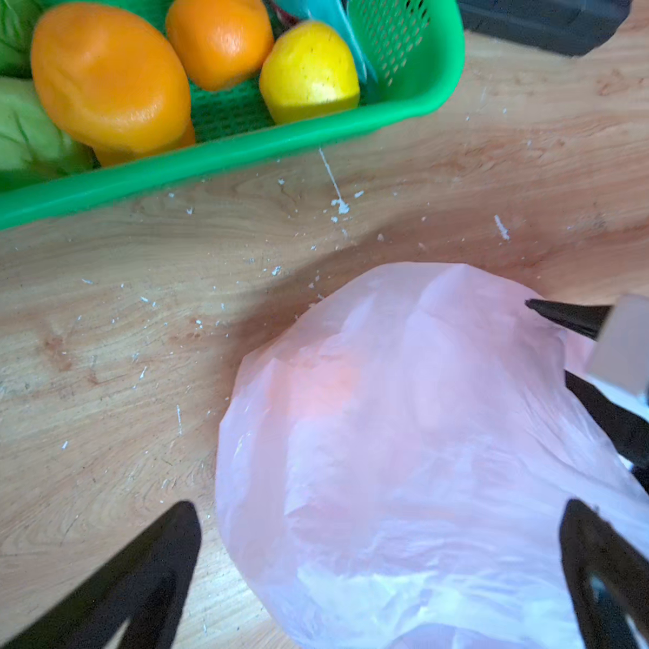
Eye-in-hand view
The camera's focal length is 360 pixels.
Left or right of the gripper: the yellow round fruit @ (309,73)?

left

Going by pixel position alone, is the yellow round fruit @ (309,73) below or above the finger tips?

above

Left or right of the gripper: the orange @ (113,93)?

left

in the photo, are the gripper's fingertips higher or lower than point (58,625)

higher

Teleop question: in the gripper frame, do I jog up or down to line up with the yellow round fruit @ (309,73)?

up

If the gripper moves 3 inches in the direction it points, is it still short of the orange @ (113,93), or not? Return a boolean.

true

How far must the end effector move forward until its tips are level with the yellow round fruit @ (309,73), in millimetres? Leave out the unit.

244

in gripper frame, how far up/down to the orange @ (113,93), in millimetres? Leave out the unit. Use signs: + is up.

99

